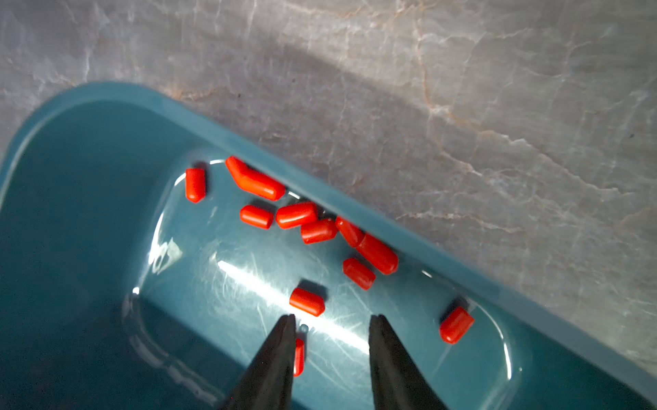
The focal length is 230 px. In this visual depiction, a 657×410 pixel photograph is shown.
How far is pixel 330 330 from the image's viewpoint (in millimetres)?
134

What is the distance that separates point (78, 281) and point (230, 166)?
0.307 ft

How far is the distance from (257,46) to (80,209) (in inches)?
4.57

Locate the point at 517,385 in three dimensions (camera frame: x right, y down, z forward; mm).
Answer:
(98, 90, 120)

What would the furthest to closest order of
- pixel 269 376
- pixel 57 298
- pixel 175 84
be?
1. pixel 175 84
2. pixel 57 298
3. pixel 269 376

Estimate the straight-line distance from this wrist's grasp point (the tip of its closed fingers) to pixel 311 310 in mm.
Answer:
34

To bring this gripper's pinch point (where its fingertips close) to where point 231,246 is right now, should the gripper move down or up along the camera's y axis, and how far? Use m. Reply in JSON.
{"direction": "up", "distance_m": 0.025}

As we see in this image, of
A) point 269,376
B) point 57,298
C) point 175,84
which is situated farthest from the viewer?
point 175,84

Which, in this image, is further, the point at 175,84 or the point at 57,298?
the point at 175,84

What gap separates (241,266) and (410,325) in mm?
102

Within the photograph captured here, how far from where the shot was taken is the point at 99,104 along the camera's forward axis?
7.9 cm

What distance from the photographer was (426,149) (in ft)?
0.413

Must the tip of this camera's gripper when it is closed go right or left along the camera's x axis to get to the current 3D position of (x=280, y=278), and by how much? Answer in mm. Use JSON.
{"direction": "left", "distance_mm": 29}

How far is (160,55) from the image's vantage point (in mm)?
140

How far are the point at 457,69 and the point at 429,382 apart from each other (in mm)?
160

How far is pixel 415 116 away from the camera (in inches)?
4.93

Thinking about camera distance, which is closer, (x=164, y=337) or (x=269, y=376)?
(x=269, y=376)

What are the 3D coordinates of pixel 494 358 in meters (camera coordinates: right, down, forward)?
(0.088, 0.079, 0.123)

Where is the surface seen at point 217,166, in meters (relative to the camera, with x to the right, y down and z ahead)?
(-0.066, -0.019, 0.136)

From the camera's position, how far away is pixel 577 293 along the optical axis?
0.122 metres

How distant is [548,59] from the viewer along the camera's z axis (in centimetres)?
11.7

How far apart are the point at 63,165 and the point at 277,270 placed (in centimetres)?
10.1

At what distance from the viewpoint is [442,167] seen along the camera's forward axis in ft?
0.412

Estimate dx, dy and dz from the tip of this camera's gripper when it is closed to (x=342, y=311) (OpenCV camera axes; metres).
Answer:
(0.007, 0.008, 0.037)

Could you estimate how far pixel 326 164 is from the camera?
0.133m

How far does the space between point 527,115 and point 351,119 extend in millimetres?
91
